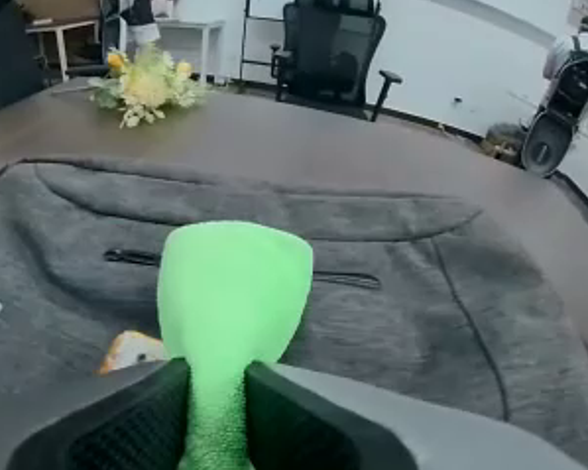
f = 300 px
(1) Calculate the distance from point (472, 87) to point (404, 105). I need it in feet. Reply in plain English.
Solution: The actual distance between point (472, 87) and point (404, 105) is close to 2.6ft.
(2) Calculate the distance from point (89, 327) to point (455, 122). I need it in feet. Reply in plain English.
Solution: The actual distance between point (89, 327) and point (455, 122) is close to 12.5ft.
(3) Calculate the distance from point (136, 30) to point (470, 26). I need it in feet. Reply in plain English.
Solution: The actual distance between point (136, 30) and point (470, 26) is close to 10.3ft.
